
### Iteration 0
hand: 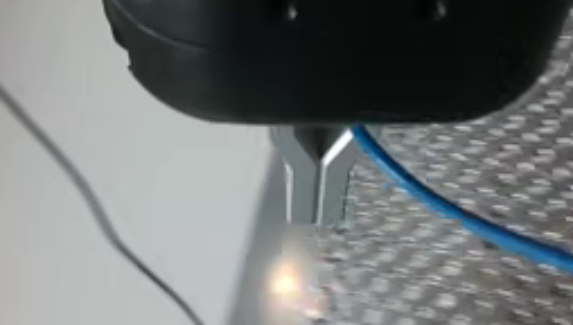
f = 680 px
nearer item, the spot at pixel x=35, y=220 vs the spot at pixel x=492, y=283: the spot at pixel x=492, y=283
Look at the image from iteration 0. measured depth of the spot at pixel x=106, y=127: 0.527 m

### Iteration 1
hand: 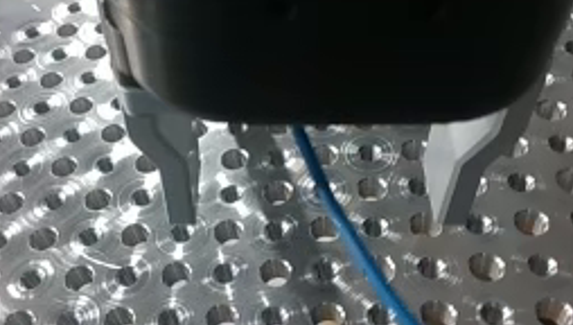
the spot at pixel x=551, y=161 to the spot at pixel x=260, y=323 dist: 0.099 m
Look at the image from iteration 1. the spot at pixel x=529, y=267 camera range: 0.186 m

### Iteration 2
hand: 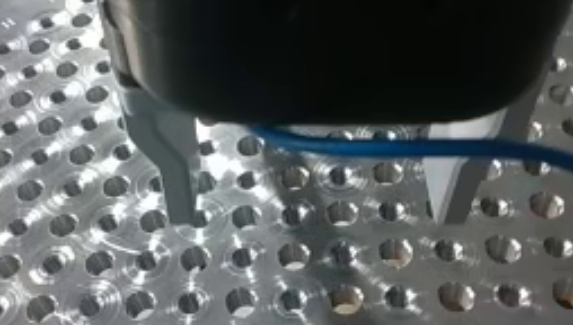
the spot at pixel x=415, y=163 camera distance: 0.211 m
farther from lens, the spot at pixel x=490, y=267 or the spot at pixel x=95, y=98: the spot at pixel x=95, y=98
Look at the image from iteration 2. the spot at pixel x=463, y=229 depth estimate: 0.194 m
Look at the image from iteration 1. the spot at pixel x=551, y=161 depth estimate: 0.206 m
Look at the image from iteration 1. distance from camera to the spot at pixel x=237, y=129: 0.227 m
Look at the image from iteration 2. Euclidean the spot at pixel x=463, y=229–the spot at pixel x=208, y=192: 0.076 m
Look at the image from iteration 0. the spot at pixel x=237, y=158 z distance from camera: 0.485 m
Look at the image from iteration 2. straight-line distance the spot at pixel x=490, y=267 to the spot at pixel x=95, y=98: 0.145 m
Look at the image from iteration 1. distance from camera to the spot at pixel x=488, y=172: 0.206 m
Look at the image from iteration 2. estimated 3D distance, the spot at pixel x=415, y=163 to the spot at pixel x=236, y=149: 0.057 m
